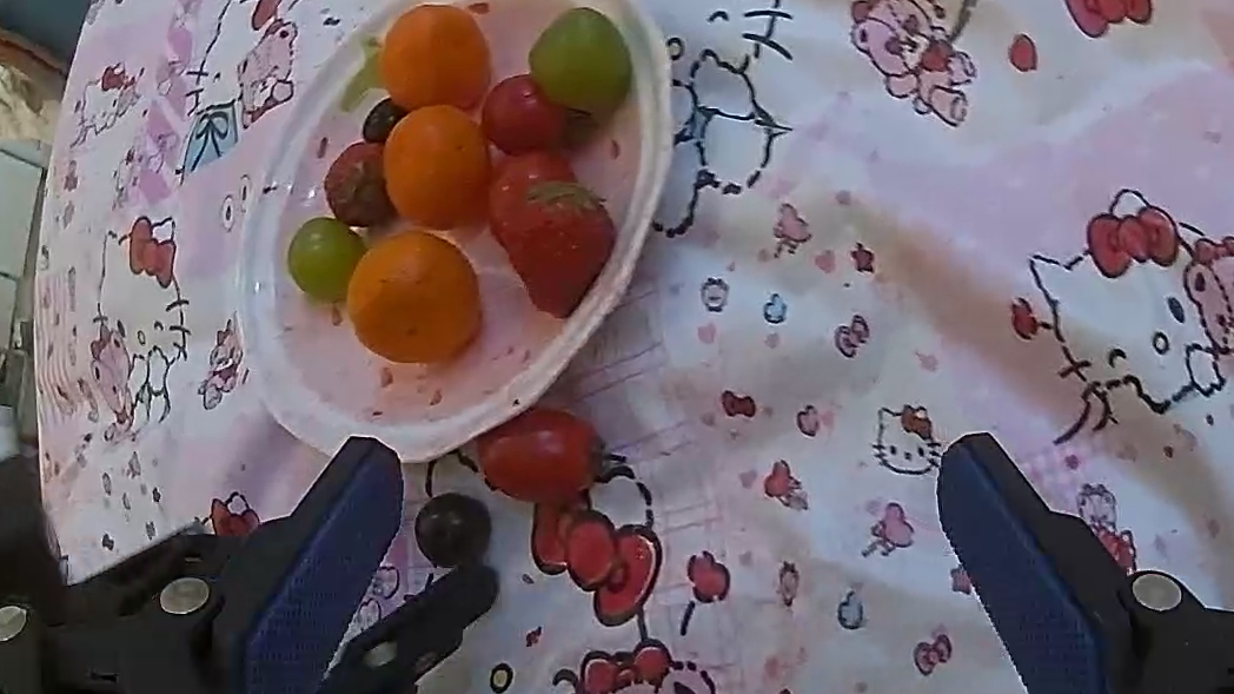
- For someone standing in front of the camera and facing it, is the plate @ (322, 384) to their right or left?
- Right.
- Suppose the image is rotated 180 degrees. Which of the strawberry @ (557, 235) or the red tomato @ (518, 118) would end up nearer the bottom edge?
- The red tomato.
